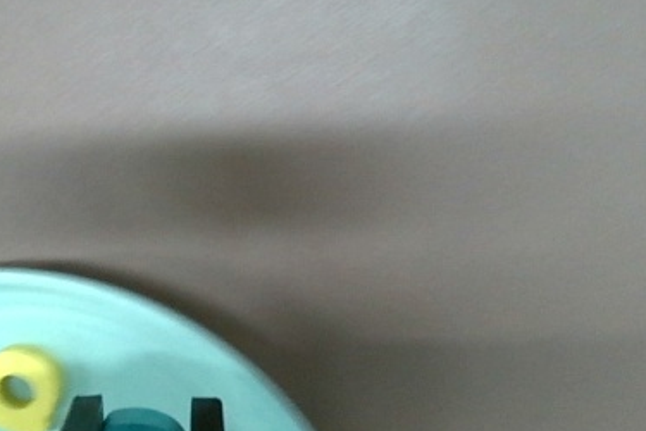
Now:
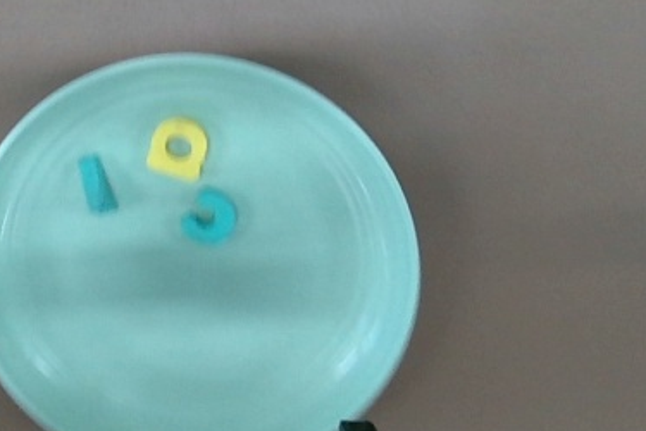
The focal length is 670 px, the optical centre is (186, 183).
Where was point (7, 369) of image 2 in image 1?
out of view
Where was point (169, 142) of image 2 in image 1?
[6, 382]
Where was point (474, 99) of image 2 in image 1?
[454, 327]
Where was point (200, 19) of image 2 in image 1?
[54, 207]
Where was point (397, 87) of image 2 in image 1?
[338, 307]
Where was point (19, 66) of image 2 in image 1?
out of view
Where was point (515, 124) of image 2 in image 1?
[519, 366]
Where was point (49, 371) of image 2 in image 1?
out of view
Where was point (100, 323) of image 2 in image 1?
out of view
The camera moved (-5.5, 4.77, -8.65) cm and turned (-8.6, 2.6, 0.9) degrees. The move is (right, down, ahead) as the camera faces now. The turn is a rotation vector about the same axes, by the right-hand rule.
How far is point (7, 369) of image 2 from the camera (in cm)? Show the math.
In image 1: out of view, so can't triangulate
Depth by eye ≈ 30.5 cm
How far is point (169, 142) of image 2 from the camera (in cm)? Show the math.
In image 1: (6, 382)
Lens distortion: small
Without the rotation = (6, 382) rotated by (8.6, -2.6, -0.9) degrees = (-18, 281)
Parallax in x = -18 - 169 = -187 px
Pixels from centre = -18 - 186 = -204 px
Depth = (focal length * move right - pixels from centre * move ahead) / parallax = (670 * (-5.5) - (-204) * (-8.65)) / (-187) = (-3685 - 1764.6) / (-187) = -5449.6 / (-187) = 29.1 cm
